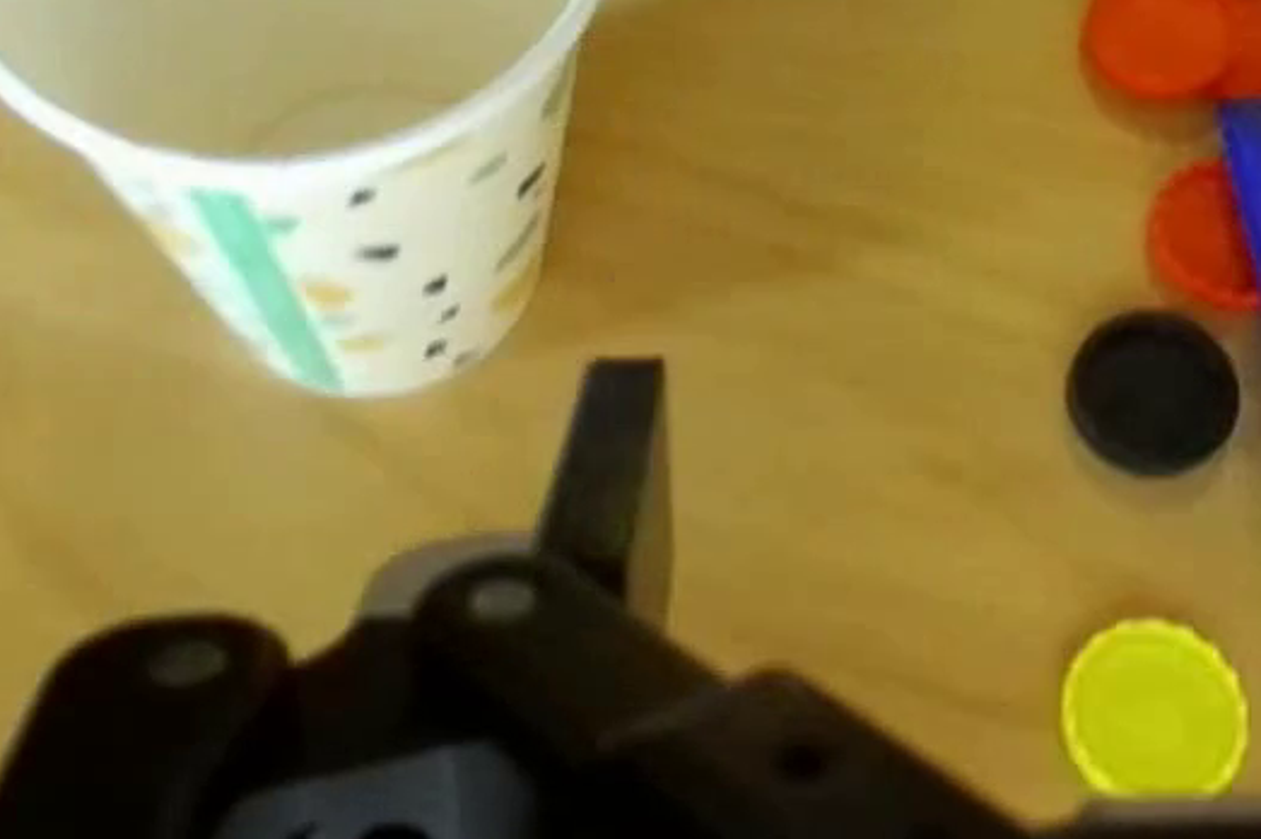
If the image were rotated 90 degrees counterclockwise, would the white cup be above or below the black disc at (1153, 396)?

Below.

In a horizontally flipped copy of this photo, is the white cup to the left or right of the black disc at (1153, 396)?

Right.

